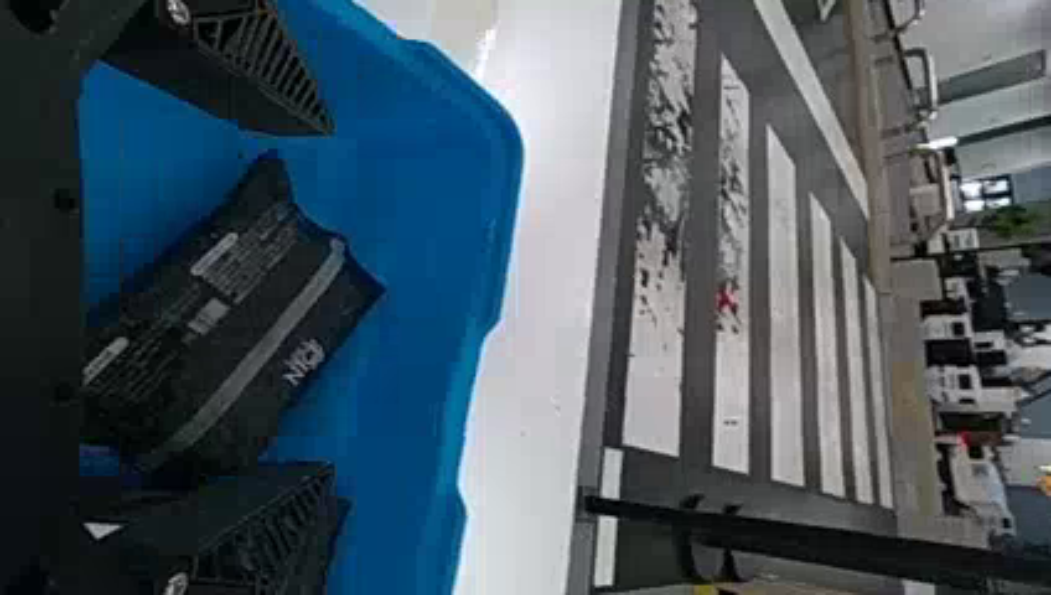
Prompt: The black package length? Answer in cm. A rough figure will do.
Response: 12 cm.

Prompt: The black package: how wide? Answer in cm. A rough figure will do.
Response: It measures about 8 cm.

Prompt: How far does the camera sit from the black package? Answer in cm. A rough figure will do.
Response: It's 22 cm away.

